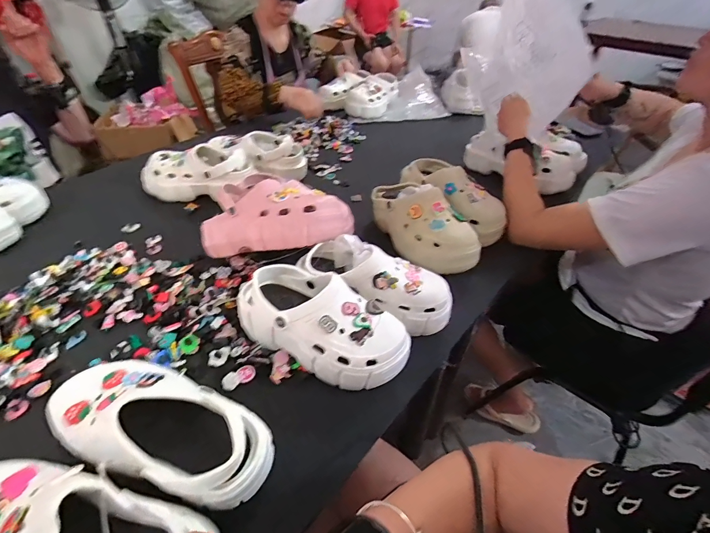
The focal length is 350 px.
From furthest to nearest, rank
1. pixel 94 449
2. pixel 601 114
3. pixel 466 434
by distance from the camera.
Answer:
pixel 466 434
pixel 601 114
pixel 94 449

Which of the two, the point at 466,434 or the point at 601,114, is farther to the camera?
the point at 466,434

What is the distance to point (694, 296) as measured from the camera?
68.7cm

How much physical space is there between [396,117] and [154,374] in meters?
1.08

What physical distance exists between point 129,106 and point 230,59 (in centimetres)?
152.7

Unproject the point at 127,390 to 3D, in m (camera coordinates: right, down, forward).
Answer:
(-0.242, 0.132, 0.373)

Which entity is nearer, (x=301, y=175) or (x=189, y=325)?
(x=189, y=325)

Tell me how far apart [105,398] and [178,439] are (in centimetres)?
9.1

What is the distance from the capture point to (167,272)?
2.113ft

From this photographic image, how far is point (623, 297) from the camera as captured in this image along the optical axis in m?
0.75

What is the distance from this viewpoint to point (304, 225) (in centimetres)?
54.8

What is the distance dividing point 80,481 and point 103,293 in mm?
382

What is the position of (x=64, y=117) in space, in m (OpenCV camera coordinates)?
(-0.856, -0.437, 1.033)

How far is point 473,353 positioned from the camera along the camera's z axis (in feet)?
4.19

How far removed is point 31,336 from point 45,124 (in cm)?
84.3

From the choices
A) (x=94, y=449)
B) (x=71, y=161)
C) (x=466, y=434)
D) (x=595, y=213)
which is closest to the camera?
(x=94, y=449)

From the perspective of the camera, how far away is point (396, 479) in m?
0.56

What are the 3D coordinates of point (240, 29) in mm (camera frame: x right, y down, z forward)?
(-391, -807, 1194)

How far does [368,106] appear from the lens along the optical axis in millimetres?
1162

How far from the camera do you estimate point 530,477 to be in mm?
305

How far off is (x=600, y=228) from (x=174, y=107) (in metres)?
2.52

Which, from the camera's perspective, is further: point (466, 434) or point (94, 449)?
point (466, 434)

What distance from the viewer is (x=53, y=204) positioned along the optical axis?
0.78m
